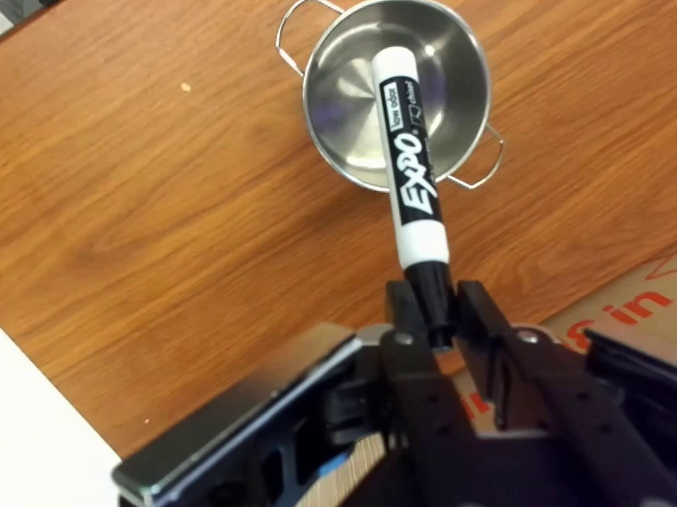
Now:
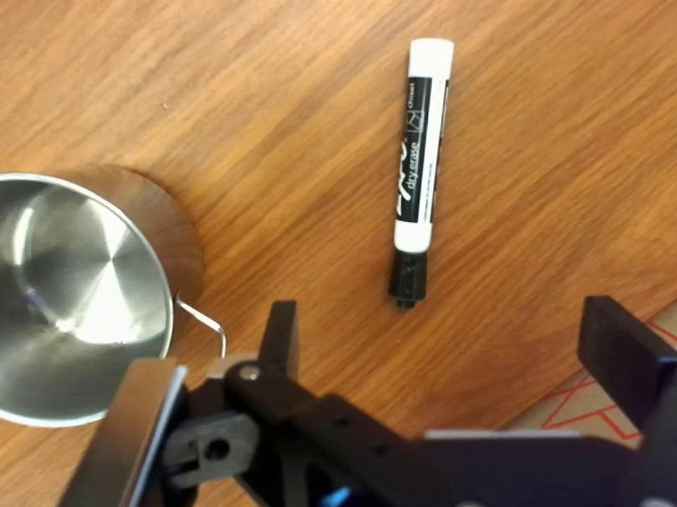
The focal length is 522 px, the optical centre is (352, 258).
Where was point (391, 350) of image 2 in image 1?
[555, 205]
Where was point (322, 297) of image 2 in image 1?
[518, 155]
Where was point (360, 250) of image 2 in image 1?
[553, 123]
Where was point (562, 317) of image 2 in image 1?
[676, 198]
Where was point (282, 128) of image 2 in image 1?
[523, 18]
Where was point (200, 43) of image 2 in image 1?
out of view
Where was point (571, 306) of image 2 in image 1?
out of view
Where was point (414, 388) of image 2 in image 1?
[564, 237]
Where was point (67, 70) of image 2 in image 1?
out of view
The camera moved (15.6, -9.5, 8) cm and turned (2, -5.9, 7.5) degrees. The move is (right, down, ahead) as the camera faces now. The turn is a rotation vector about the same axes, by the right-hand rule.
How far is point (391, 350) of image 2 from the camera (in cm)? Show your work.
Same point in image 1: (555, 205)
Lens distortion: small
Corrected for the turn = (555, 205) rotated by (-2, 5.9, -7.5) degrees = (611, 191)
Shift in x = 611 - 391 = 220 px
Pixels from centre = 611 - 352 = 259 px
Depth = (focal length * move right - pixels from centre * move ahead) / shift = (522 * 15.6 - 259 * 8) / 220 = (8143.2 - 2072) / 220 = 6071.2 / 220 = 27.6 cm
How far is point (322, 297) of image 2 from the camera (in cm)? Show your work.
Same point in image 1: (518, 155)
Lens distortion: small
Corrected for the turn = (518, 155) rotated by (-2, 5.9, -7.5) degrees = (563, 145)
Shift in x = 563 - 322 = 241 px
Pixels from centre = 563 - 352 = 211 px
Depth = (focal length * move right - pixels from centre * move ahead) / shift = (522 * 15.6 - 211 * 8) / 241 = (8143.2 - 1688) / 241 = 6455.2 / 241 = 26.8 cm
